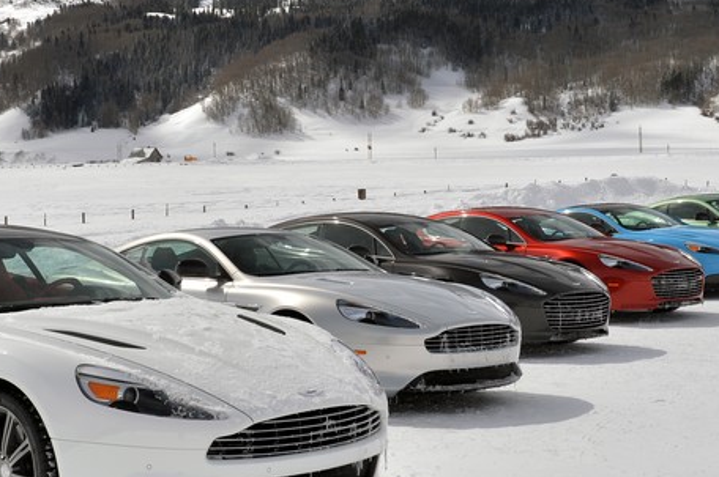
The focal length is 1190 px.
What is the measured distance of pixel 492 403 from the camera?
29.2ft

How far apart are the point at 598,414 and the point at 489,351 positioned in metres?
0.86

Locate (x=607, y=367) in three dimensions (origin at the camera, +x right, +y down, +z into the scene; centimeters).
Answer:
(216, 112, 1048)

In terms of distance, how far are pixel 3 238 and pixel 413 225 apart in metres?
6.18

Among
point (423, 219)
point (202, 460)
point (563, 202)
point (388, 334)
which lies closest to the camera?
point (202, 460)

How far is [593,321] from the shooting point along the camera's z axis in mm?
11028

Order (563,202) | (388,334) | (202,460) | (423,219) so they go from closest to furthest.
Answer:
1. (202,460)
2. (388,334)
3. (423,219)
4. (563,202)

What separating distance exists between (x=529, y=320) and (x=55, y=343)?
6.08 m

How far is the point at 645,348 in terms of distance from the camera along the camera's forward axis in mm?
11562

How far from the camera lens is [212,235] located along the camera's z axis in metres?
9.70

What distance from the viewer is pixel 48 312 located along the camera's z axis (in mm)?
5930

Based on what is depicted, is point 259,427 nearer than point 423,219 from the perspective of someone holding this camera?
Yes

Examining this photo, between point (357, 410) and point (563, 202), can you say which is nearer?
point (357, 410)

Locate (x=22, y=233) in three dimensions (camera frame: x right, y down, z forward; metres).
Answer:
(-1.94, -0.03, 6.87)

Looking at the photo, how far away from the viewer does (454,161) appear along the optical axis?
7905cm

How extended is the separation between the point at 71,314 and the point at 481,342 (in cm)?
352

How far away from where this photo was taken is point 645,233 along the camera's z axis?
1593 centimetres

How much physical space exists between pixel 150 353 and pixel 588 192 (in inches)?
1038

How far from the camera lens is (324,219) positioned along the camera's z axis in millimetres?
12293

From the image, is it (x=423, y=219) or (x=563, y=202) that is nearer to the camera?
(x=423, y=219)

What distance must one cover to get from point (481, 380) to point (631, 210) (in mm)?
9362

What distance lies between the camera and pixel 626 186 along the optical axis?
107ft

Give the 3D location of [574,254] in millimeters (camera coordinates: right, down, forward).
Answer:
(2362, 169, 13130)
